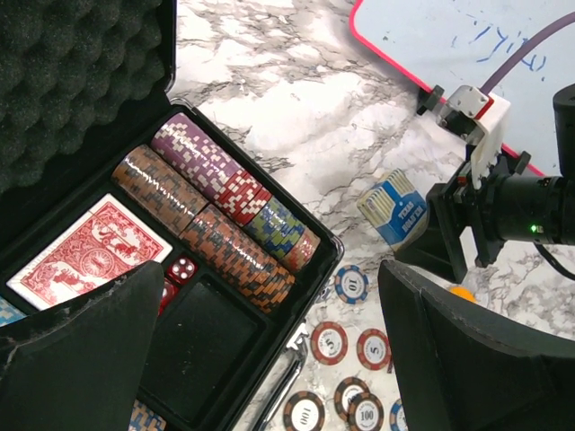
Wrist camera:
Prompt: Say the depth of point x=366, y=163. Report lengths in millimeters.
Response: Approx. 450 millimeters

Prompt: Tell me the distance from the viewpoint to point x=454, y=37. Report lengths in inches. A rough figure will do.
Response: Approx. 18 inches

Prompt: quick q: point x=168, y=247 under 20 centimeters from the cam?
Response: No

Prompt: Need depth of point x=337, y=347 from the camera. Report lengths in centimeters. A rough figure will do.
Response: Approx. 37 centimeters

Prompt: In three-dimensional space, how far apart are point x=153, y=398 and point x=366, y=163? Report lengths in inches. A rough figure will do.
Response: Approx. 13 inches

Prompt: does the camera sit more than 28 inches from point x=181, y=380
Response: No

